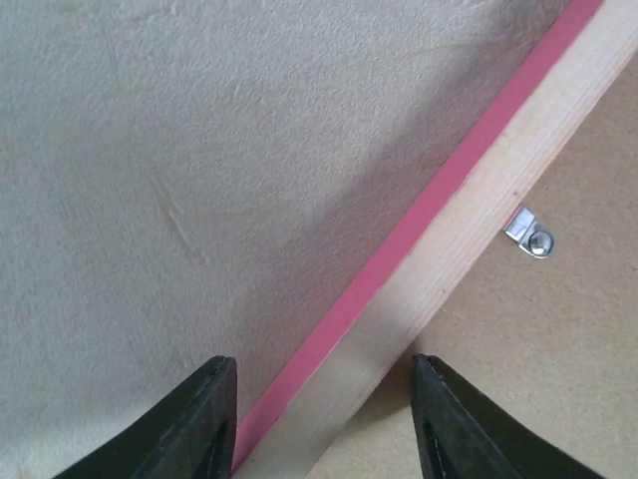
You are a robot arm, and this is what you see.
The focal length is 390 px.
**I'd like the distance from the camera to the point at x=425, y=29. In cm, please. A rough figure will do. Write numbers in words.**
ten centimetres

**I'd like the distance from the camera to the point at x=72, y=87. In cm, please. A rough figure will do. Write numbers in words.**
nine centimetres

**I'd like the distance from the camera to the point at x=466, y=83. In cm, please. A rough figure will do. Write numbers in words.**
ten centimetres

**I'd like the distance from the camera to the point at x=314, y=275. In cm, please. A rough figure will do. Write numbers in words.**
ten centimetres

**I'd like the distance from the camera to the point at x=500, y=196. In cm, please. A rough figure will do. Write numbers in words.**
eight centimetres

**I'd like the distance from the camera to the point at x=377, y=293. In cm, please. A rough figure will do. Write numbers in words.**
eight centimetres

